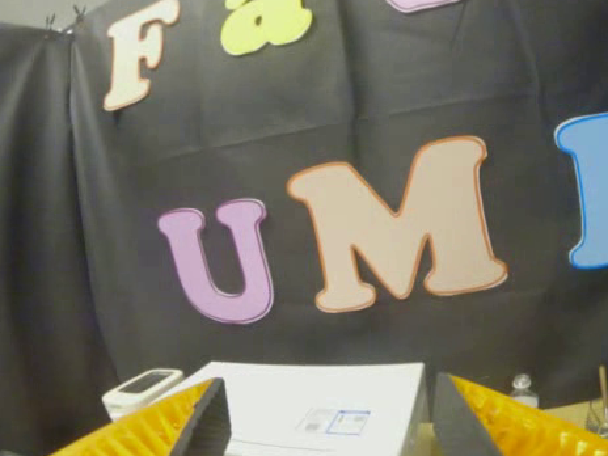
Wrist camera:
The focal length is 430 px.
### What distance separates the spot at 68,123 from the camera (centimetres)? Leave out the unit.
104.3

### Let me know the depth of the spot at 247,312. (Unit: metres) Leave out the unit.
0.889

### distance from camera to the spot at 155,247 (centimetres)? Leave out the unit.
96.7

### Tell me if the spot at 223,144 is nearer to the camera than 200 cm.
yes

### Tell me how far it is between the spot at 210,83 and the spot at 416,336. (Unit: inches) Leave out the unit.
29.0

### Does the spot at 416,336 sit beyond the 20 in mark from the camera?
yes

